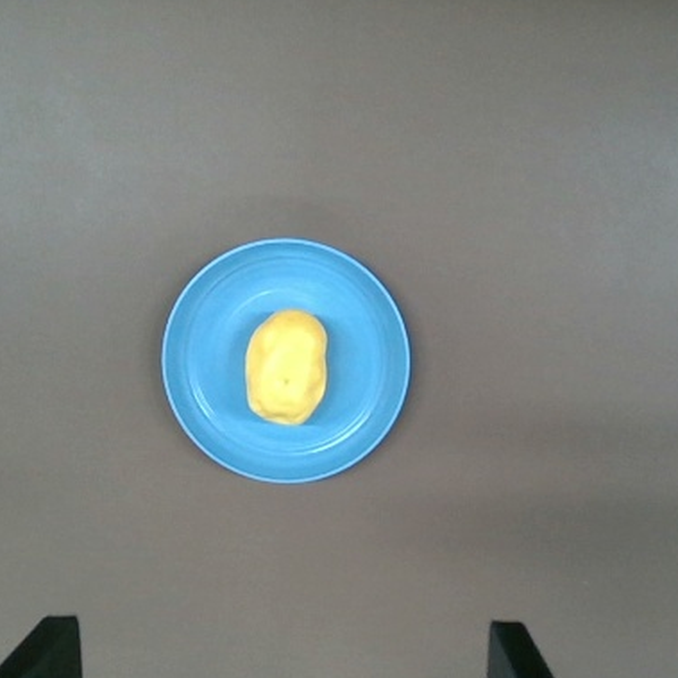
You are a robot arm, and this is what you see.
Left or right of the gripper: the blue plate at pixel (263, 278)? left
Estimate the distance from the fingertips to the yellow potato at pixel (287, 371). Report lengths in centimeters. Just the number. 36.9
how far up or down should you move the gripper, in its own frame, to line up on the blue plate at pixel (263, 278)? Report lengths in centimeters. up 9.8
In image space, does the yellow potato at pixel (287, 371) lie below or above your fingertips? above
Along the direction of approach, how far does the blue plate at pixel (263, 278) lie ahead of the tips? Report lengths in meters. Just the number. 0.410
